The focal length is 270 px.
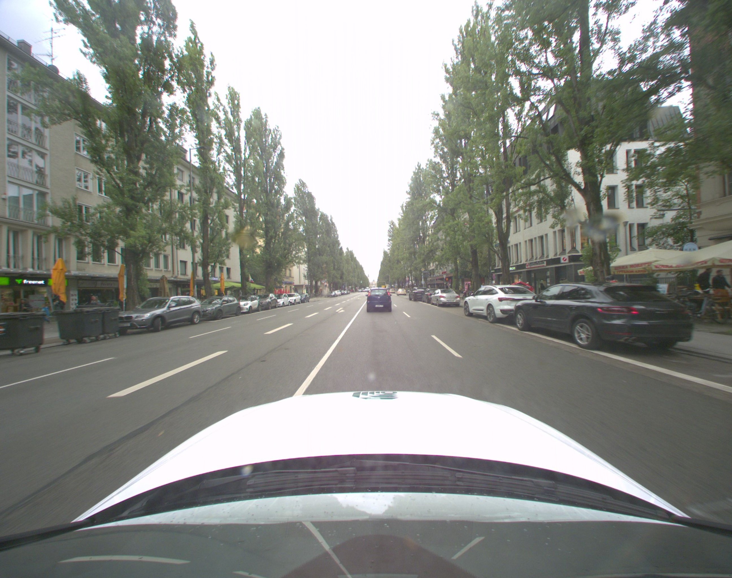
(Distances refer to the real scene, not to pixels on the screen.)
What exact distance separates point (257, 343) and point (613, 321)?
884cm

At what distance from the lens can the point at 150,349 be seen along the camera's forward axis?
8368mm

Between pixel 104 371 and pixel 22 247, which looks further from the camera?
pixel 22 247

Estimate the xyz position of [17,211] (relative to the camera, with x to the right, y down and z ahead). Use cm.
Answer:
(-2308, -492, 1789)

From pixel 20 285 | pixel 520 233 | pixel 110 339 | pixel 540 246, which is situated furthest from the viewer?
pixel 520 233

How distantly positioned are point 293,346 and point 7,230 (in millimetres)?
23666

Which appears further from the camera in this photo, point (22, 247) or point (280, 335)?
point (22, 247)

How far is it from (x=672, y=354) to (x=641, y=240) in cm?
2695

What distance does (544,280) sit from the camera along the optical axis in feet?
105

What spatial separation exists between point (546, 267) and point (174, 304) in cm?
3164

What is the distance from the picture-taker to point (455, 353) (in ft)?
20.7

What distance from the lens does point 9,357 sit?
328 inches

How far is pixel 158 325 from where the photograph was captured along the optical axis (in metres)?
13.1

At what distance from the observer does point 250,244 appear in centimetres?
3440

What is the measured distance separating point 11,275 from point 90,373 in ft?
68.4

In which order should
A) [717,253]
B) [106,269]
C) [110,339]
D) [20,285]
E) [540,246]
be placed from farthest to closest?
[540,246], [106,269], [20,285], [110,339], [717,253]

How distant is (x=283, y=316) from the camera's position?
17475 millimetres

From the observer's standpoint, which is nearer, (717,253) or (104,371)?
(104,371)

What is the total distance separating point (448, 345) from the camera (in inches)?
285

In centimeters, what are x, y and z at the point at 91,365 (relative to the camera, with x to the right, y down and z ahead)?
(-663, 183, 649)

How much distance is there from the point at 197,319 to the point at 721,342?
68.1 feet

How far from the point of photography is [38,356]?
8.40m

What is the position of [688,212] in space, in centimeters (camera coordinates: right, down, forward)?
(2262, -524, 1954)
